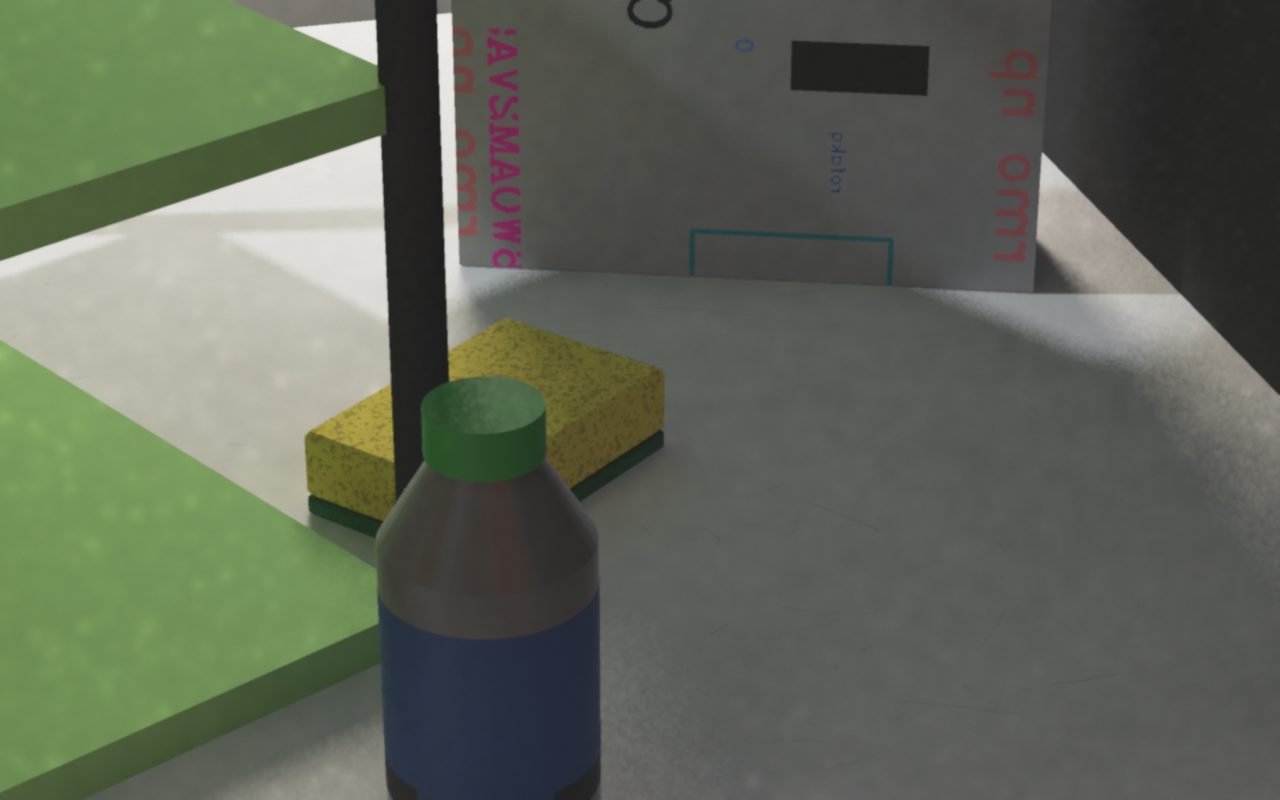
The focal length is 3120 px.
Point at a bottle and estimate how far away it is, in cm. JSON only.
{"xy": [489, 610], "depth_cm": 74.5}
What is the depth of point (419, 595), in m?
0.749
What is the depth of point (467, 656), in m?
0.751
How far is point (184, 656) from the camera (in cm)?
85.3
